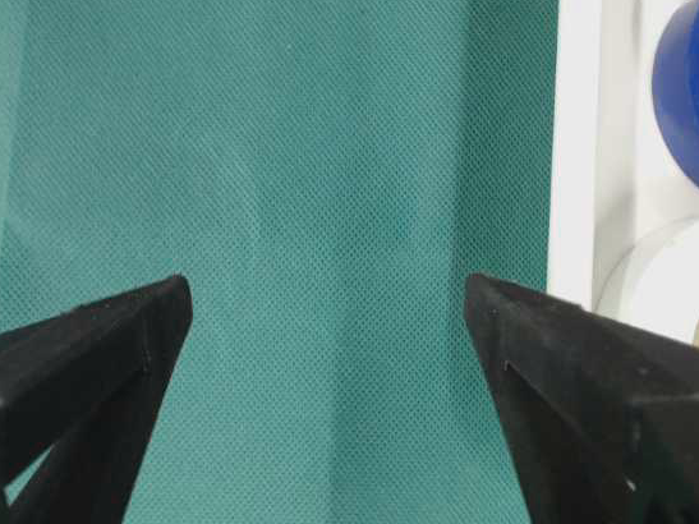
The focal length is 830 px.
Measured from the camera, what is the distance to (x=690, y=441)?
8.1 centimetres

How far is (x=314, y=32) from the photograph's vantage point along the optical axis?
0.767ft

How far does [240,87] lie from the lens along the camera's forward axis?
0.754 feet

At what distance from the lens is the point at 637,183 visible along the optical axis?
244 mm

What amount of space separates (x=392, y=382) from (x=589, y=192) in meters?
0.074

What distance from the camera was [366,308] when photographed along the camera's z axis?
0.231m

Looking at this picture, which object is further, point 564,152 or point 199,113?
point 199,113

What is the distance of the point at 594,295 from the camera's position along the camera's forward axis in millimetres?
240

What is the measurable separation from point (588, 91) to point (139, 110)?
0.117 metres

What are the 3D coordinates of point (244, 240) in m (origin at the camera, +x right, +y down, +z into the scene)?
(-0.029, -0.006, 0.227)

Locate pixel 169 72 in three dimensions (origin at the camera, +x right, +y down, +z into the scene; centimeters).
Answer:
(-4.9, -5.2, 22.7)

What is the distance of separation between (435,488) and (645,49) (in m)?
0.142

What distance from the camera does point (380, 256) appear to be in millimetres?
233

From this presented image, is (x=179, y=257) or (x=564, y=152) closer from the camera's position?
(x=564, y=152)

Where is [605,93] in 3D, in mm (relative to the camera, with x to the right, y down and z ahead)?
(74, -49, 244)

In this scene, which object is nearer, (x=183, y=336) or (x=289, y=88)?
(x=183, y=336)

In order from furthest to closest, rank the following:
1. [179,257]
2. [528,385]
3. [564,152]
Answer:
1. [179,257]
2. [564,152]
3. [528,385]

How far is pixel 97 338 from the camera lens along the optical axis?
0.369 ft

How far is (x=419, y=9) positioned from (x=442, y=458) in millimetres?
127

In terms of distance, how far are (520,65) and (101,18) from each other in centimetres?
11.8

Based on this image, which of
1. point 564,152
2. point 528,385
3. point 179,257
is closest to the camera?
point 528,385

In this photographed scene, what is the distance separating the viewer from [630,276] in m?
0.231

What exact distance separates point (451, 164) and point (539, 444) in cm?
12.5
